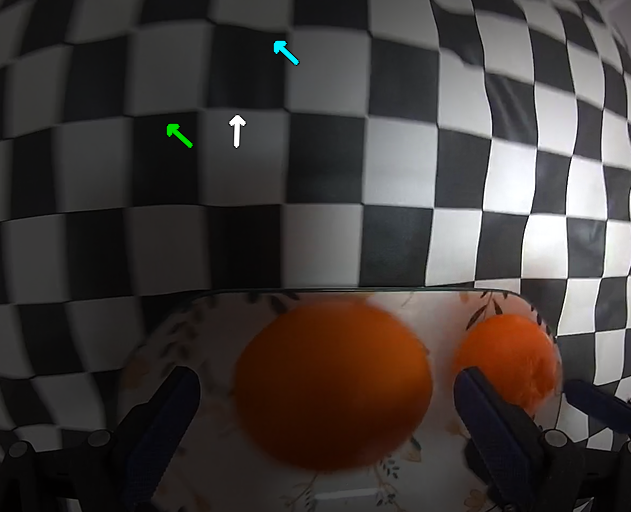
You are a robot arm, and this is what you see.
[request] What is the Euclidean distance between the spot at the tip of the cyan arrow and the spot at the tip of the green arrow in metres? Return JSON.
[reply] {"result_m": 0.064}
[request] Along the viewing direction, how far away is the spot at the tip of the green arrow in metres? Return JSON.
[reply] {"result_m": 0.136}
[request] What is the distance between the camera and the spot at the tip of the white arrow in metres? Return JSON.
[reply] {"result_m": 0.143}
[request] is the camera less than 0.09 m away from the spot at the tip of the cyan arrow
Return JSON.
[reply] {"result": false}
